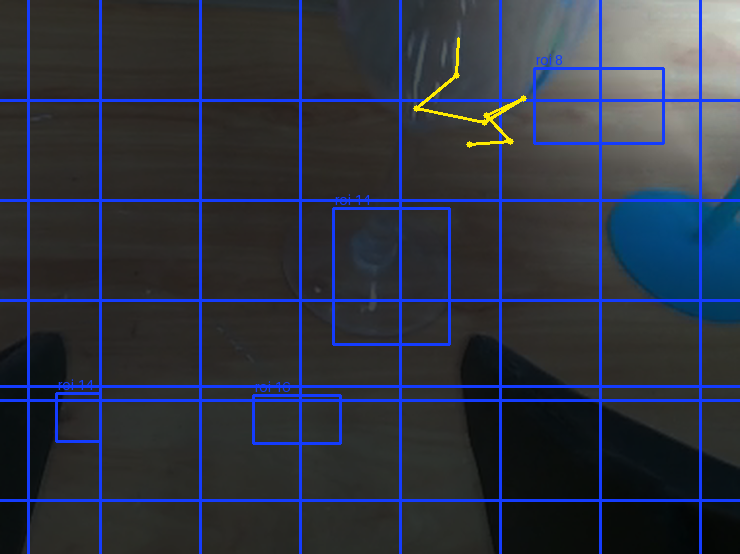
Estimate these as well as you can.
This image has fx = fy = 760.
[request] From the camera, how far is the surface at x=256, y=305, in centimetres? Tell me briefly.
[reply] About 28.0 centimeters.
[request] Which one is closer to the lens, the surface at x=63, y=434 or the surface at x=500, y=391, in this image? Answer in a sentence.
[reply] The surface at x=500, y=391 is closer to the camera.
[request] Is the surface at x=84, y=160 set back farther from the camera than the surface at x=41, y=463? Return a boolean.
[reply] True
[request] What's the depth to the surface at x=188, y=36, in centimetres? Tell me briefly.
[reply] Somewhere near 37.0 centimeters.
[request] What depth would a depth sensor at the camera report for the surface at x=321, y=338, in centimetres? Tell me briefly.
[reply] 27.8 centimeters.
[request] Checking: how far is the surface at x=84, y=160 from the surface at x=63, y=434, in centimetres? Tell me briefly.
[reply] Looks like 12.4 centimeters.
